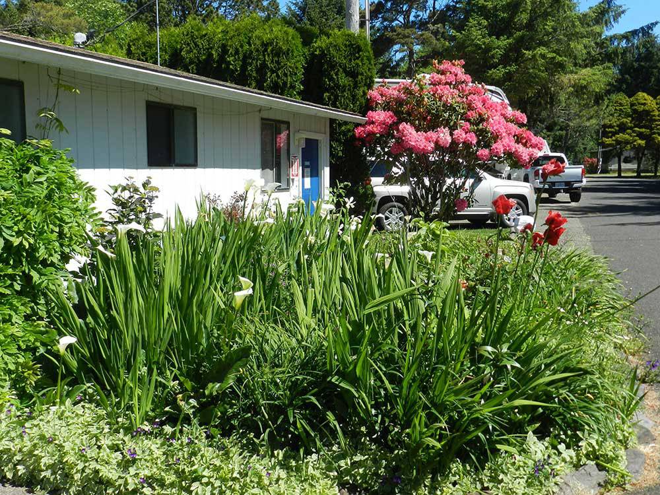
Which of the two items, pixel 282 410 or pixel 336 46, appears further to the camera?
pixel 336 46

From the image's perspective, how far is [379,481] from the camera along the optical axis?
3643mm

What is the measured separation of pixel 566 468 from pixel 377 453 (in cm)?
104

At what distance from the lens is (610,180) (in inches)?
2157

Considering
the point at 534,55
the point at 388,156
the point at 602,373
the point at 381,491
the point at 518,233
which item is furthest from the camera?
the point at 534,55

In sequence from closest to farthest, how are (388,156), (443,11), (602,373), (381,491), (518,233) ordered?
(381,491), (602,373), (518,233), (388,156), (443,11)

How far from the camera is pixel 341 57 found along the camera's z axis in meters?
15.0

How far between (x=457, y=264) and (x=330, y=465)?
6.14 ft

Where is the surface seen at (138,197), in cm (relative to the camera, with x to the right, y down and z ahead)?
(-196, -51, 703)

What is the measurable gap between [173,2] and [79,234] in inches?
1800

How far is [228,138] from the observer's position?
11.6m

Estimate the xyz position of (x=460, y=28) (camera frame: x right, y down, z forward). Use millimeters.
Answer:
(7075, -11911, 37250)

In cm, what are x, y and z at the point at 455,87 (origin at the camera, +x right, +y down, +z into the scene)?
(248, -315, 1352)

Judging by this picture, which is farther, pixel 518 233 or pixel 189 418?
pixel 518 233

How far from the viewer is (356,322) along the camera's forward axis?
3879 mm

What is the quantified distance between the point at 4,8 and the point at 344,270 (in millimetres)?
44141

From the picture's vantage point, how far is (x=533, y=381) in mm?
3701

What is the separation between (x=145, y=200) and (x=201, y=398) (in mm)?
3455

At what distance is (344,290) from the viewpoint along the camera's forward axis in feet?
14.0

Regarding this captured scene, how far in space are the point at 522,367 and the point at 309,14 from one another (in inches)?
1686

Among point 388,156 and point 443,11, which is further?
point 443,11

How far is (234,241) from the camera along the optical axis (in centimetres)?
480

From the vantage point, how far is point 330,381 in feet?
12.4
